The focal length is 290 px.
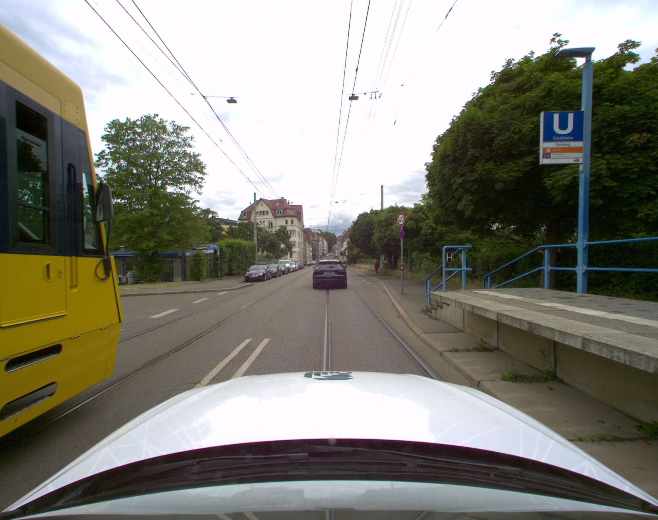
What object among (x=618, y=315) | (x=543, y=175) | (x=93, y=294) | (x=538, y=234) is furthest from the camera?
(x=538, y=234)

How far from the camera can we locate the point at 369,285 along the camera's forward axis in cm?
1941

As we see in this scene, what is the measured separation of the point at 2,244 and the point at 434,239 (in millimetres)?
17264

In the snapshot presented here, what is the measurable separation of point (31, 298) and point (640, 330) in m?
4.95

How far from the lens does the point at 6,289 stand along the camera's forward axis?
2035 mm

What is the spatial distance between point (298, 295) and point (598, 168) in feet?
36.3

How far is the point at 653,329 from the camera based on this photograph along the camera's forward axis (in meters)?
2.59

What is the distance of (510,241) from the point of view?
15.8 m

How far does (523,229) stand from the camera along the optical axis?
10.7 m

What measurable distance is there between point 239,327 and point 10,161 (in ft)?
18.2

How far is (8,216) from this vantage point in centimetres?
207

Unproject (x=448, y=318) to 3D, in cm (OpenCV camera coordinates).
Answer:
(275, 132, 683)

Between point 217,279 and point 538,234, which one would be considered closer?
point 538,234

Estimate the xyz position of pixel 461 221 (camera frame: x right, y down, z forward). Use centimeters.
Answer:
(469, -135, 1055)

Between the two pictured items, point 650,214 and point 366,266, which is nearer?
point 650,214

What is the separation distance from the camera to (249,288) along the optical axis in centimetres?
1779

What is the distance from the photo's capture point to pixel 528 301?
174 inches

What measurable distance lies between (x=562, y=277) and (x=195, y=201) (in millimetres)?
20295

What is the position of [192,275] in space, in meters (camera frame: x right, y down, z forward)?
(-10.10, 1.15, 21.67)

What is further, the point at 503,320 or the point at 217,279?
the point at 217,279

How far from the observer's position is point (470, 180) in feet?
28.4

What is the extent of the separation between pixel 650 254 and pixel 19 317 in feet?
36.4

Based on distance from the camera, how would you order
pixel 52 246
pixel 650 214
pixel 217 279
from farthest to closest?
pixel 217 279
pixel 650 214
pixel 52 246
